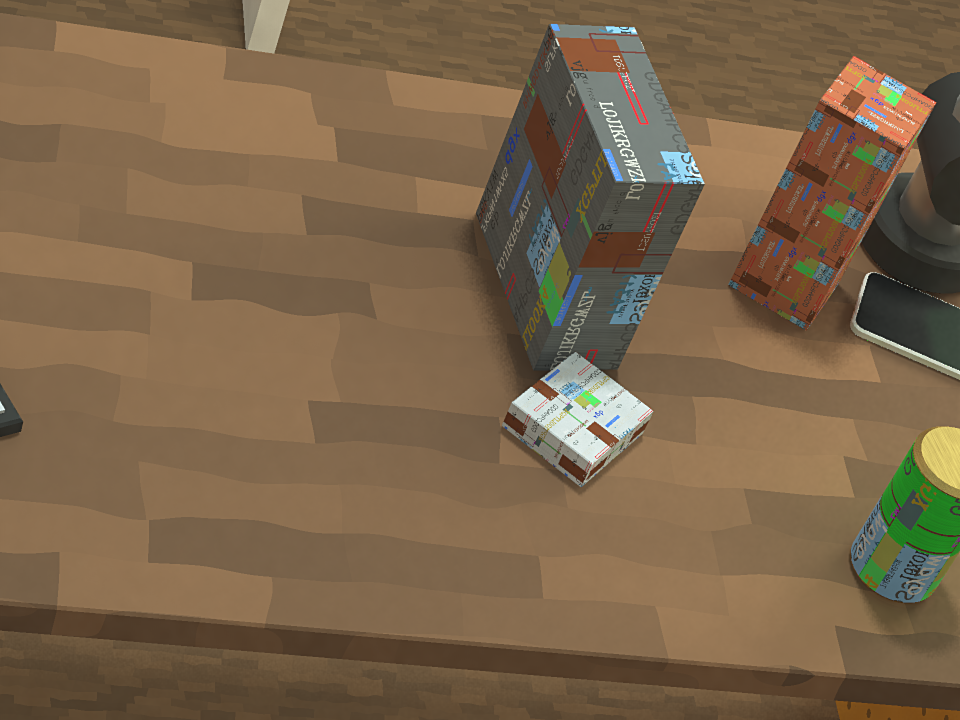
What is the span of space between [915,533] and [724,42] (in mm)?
1825

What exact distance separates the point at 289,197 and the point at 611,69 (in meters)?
0.269

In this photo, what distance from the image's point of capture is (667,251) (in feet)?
5.915

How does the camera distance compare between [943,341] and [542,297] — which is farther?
[943,341]

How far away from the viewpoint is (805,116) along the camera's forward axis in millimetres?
3435

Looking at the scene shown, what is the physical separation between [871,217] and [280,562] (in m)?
0.555

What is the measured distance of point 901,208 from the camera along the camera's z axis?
2054mm

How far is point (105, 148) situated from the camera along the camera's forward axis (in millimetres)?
1898

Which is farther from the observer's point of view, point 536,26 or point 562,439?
point 536,26

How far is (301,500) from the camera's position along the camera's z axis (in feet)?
5.640

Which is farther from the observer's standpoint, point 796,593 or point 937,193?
point 937,193

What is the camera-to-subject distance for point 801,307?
6.458ft

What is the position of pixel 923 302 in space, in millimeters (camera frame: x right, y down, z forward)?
(349, -45, 2029)

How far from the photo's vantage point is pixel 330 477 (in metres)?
1.740

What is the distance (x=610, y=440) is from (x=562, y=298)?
0.348 feet

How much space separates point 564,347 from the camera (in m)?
1.854

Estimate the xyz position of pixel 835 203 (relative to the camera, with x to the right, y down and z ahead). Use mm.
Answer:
(262, -115, 1900)

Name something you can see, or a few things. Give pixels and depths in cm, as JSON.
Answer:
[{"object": "box", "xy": [577, 418], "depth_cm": 180.7}]
